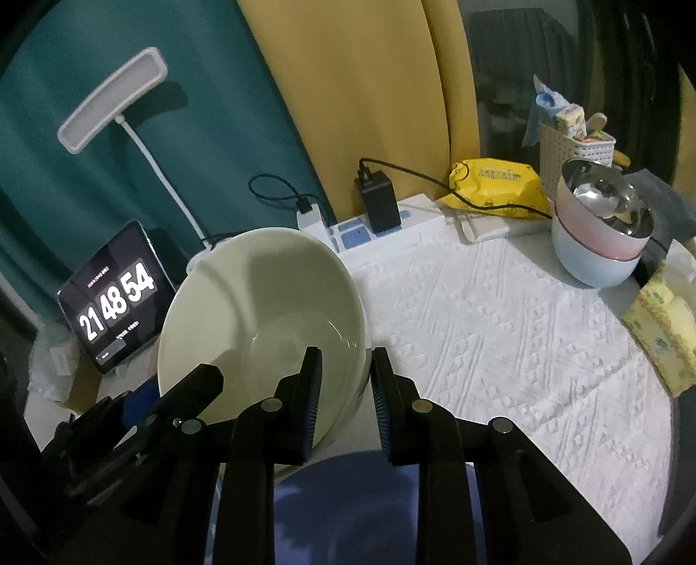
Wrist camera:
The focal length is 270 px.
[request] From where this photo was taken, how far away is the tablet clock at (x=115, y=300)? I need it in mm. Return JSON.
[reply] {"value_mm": 316}
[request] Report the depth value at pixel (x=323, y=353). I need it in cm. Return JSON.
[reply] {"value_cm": 15.6}
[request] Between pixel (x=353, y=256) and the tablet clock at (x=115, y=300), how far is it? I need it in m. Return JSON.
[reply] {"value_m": 0.385}
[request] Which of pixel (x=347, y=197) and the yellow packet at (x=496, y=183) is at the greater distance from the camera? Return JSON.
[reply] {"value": "pixel (x=347, y=197)"}
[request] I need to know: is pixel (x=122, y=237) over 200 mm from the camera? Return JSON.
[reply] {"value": true}
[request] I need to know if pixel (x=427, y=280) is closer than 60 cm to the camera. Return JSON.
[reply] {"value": true}
